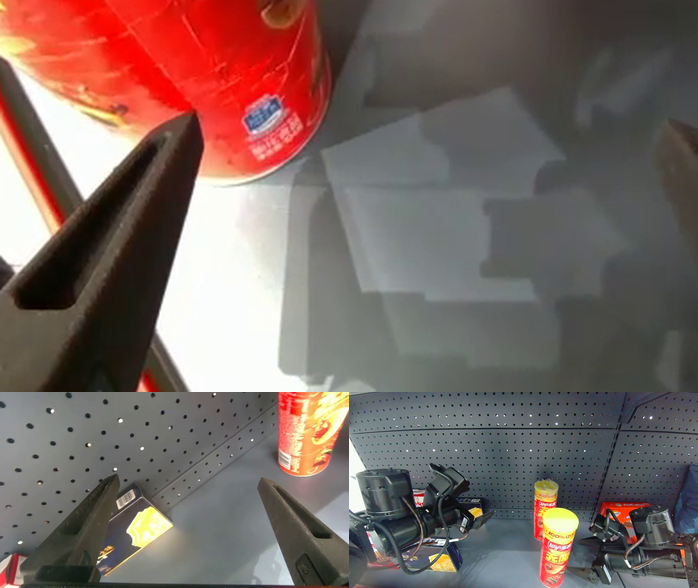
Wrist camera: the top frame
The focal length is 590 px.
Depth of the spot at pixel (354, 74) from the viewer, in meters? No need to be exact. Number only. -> 0.19
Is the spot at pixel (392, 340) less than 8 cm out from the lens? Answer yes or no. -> no
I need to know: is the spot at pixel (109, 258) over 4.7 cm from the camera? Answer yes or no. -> yes
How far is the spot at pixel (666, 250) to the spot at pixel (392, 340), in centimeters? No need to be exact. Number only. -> 9
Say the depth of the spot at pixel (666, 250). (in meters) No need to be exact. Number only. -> 0.18
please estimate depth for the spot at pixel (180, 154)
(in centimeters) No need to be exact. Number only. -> 11
